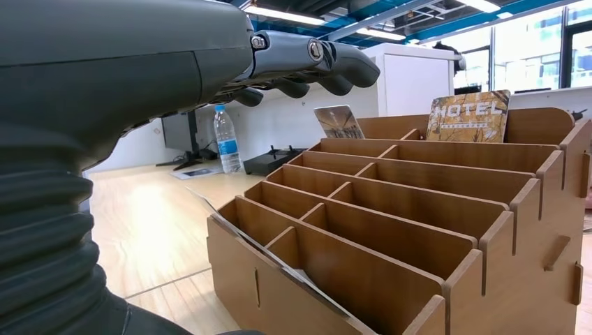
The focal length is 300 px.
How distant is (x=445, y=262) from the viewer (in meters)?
0.120
